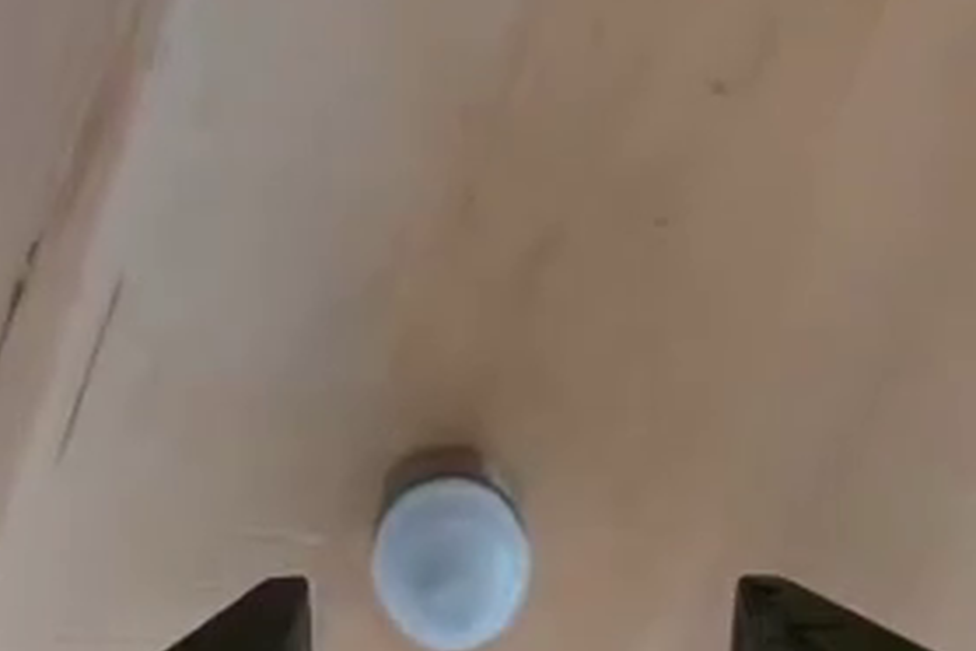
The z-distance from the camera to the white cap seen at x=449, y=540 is 12.2 centimetres.
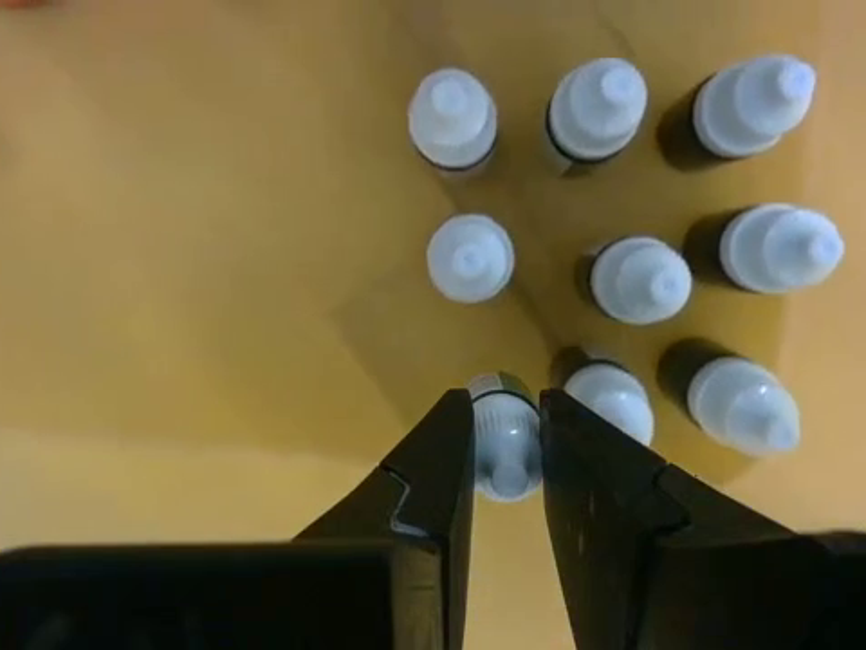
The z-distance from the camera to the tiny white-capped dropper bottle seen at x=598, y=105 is 10.4 centimetres.
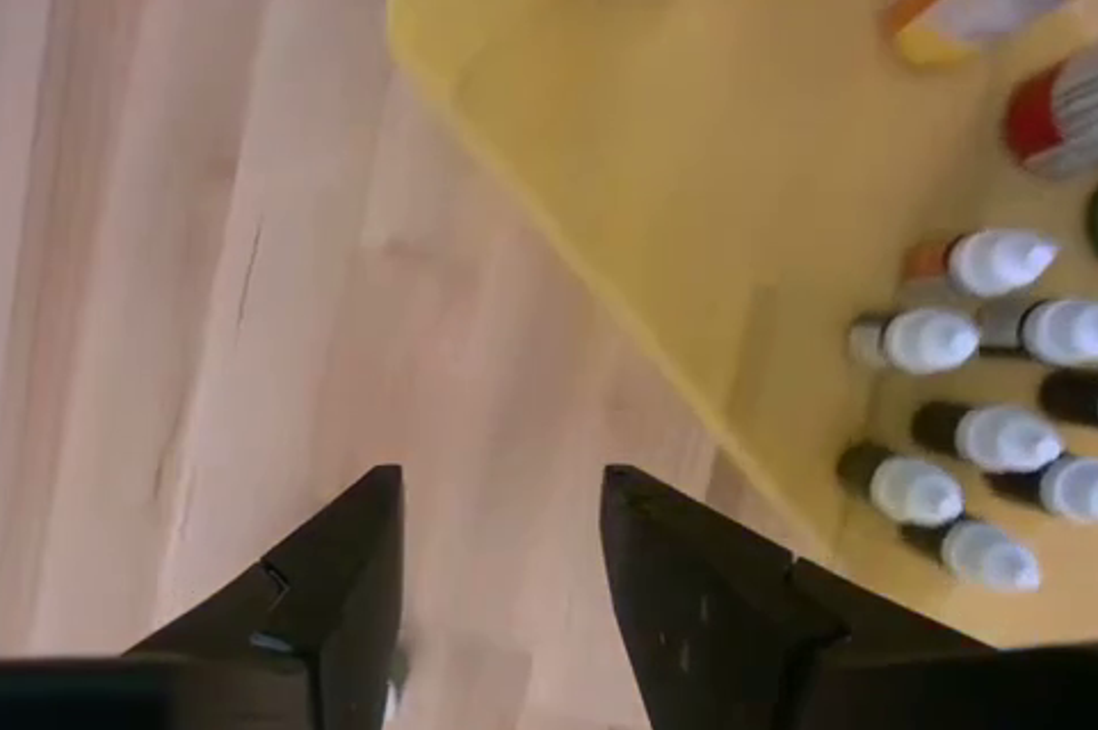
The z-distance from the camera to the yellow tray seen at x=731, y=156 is 23.9 centimetres.
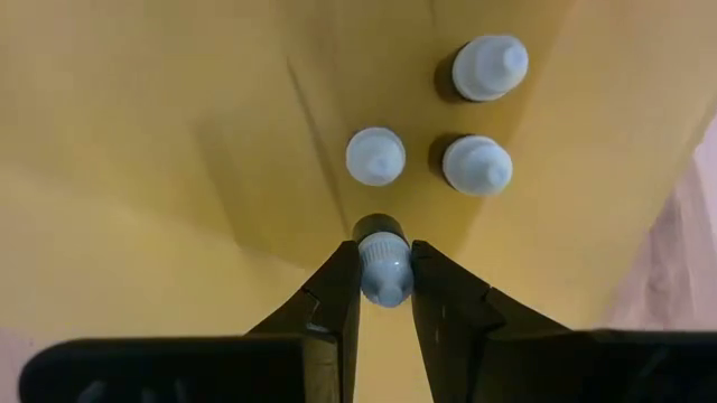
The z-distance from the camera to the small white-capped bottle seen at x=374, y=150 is 10.3 centimetres.
